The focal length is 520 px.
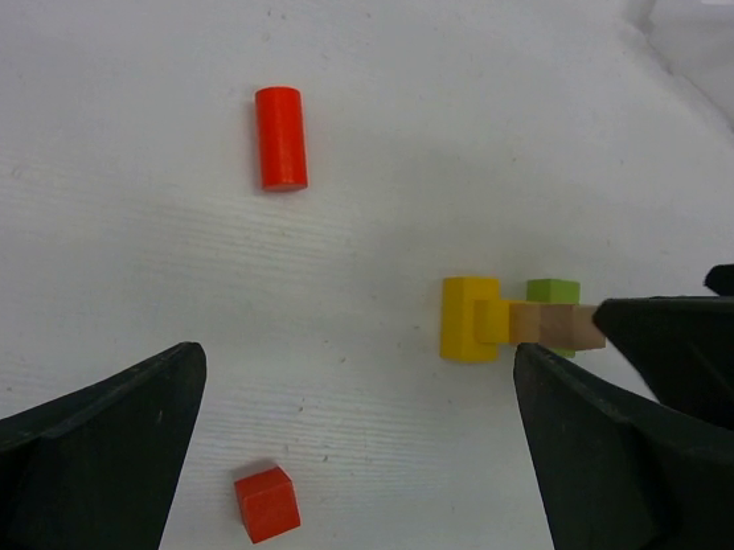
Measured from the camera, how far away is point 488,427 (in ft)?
1.083

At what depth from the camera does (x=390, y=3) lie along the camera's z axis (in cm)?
31.6

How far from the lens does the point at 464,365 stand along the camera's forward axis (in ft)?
1.066

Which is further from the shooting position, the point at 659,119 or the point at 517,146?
the point at 659,119

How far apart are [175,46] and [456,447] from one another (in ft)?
0.910

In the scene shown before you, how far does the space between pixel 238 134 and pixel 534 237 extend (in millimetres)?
203

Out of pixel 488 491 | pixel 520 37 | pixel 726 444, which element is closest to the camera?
pixel 726 444

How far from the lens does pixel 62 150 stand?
0.245 meters

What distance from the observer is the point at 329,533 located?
28.6 centimetres

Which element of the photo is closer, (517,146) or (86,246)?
(86,246)

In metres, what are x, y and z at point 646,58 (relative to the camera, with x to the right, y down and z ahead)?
(0.220, -0.170, 0.402)

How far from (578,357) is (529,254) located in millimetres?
90

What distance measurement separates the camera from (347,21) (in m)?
0.304

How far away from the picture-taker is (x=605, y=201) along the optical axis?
1.242 feet

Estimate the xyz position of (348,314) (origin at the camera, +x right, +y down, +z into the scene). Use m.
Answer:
(-0.010, 0.023, 0.296)

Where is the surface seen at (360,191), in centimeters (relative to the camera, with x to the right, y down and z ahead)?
(-0.4, -4.9, 30.2)

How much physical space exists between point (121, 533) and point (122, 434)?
20 mm

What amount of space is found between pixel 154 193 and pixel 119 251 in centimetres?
3.3

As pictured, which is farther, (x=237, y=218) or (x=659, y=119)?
(x=659, y=119)

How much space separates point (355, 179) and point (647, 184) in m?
0.246

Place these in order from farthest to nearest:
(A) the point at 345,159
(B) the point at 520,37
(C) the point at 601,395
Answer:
(B) the point at 520,37
(A) the point at 345,159
(C) the point at 601,395

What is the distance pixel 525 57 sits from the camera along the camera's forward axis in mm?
355

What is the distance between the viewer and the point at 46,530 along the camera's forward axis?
8.0 cm
